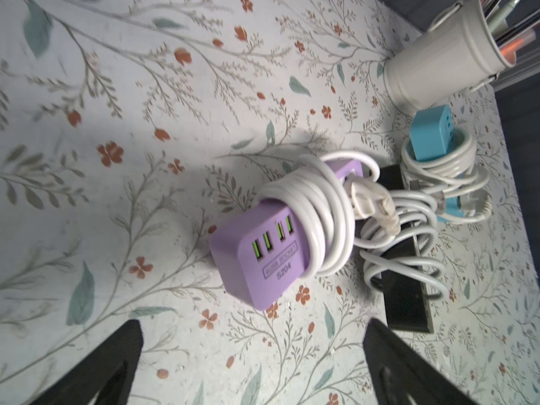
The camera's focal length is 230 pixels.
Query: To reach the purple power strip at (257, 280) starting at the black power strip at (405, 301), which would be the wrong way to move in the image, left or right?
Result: right
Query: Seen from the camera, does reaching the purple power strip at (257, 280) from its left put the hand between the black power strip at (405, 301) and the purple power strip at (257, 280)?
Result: no
